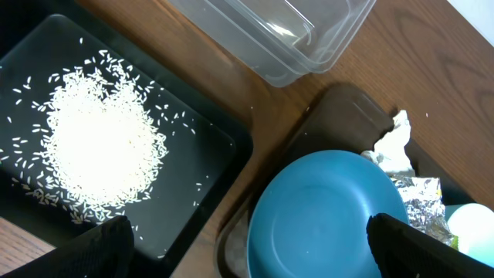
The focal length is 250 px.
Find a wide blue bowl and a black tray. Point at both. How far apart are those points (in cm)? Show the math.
Wide blue bowl: at (324, 208), depth ~ 31.8 cm
Black tray: at (208, 161), depth ~ 28.9 cm
Gap across the image ~ 15.5 cm
Depth gap = 31.8 - 28.9 = 2.9 cm
Total distance = sqrt(gap across the image**2 + depth gap**2) = sqrt(15.5**2 + 2.9**2) = 15.8 cm
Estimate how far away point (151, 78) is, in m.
0.281
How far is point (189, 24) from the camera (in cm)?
30.3
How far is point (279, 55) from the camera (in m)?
0.249
